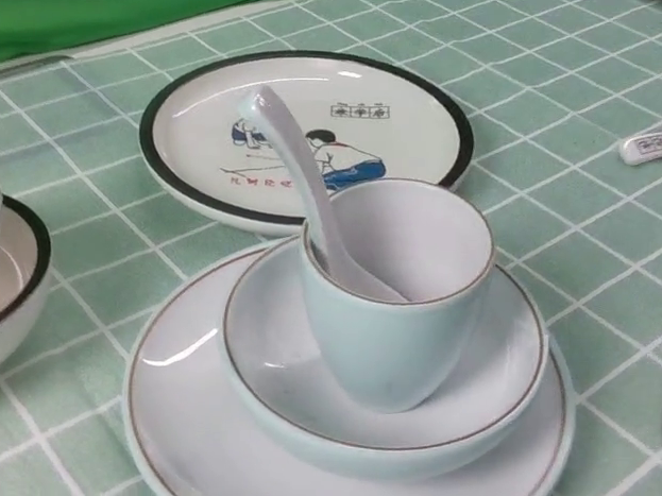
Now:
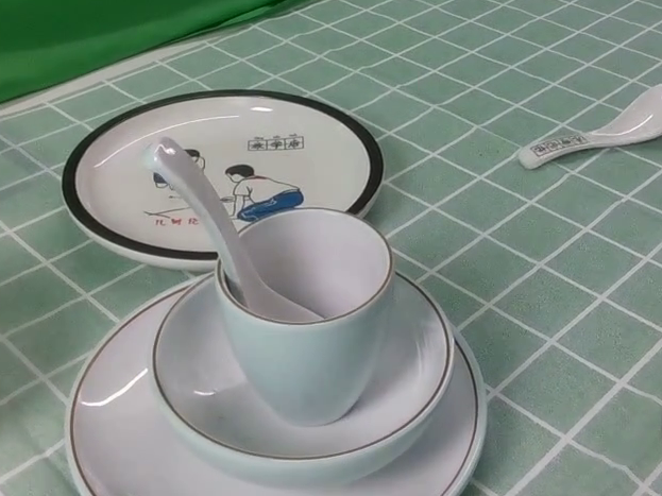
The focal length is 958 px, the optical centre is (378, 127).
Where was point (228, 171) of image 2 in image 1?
[309, 135]
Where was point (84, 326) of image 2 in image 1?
[150, 280]
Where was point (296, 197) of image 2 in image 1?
[378, 168]
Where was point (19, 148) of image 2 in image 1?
[98, 91]
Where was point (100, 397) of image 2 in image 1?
[162, 357]
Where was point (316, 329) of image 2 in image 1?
[405, 311]
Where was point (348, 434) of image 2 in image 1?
[424, 427]
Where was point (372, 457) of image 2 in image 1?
[452, 455]
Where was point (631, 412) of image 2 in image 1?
out of view
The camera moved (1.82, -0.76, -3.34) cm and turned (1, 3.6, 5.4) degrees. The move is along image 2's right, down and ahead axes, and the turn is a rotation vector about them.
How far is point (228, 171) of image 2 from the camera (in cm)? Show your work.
In image 1: (309, 135)
Lens distortion: small
With the camera's turn undone = (309, 135) rotated by (-1, -3.6, -5.4) degrees = (250, 161)
Disparity in x = 250 - 228 = 22 px
Pixels from centre = 250 - 378 = -128 px
Depth = (focal length × move right - pixels from centre × move ahead) / disparity = (958 × 1.82 - (-128) × (-3.34)) / 22 = (1743.56 - 427.52) / 22 = 1316.04 / 22 = 59.8 cm
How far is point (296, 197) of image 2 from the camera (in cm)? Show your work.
In image 1: (378, 168)
Lens distortion: small
With the camera's turn undone = (378, 168) rotated by (-1, -3.6, -5.4) degrees = (322, 187)
Disparity in x = 322 - 296 = 26 px
Pixels from centre = 322 - 378 = -56 px
Depth = (focal length × move right - pixels from centre × move ahead) / disparity = (958 × 1.82 - (-56) × (-3.34)) / 26 = (1743.56 - 187.04) / 26 = 1556.52 / 26 = 59.9 cm
